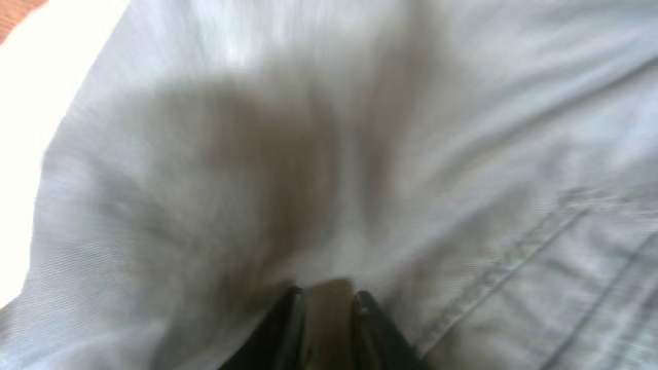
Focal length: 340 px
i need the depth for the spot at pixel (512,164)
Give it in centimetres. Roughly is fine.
12 cm

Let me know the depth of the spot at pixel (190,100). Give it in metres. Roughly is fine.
0.13 m

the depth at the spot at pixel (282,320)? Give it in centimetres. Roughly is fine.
7 cm

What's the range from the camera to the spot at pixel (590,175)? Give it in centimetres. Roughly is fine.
12 cm

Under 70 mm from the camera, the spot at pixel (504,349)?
No

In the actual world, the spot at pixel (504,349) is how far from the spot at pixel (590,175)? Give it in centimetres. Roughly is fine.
7 cm

